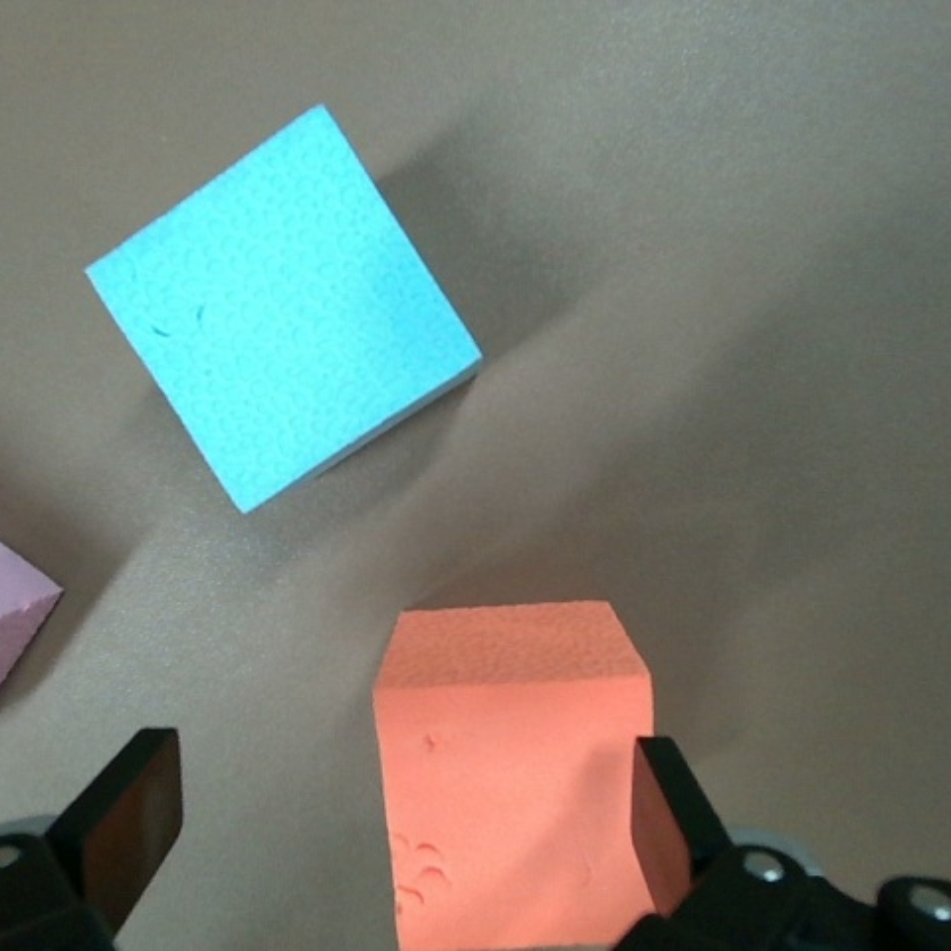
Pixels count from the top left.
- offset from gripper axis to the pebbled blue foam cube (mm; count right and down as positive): (-25, -98)
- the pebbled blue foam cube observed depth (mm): 153
